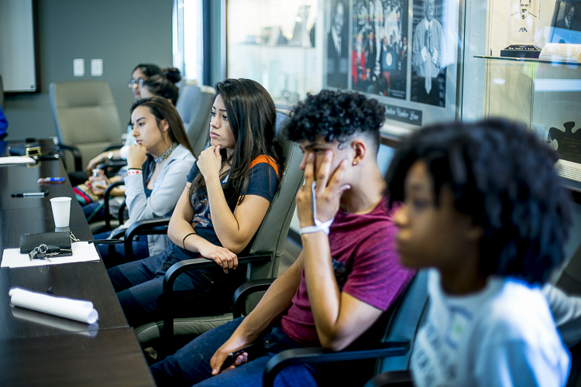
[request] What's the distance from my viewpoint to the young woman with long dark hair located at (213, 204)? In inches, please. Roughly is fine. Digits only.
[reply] 100
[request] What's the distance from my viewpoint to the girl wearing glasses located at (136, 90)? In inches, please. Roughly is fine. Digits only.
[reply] 178
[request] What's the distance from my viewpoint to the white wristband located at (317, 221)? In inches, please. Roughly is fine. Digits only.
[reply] 76
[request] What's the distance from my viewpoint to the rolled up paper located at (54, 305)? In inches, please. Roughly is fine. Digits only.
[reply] 78
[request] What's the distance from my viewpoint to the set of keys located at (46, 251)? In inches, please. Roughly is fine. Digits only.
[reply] 92
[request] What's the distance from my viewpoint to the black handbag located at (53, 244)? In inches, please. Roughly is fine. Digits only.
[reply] 94
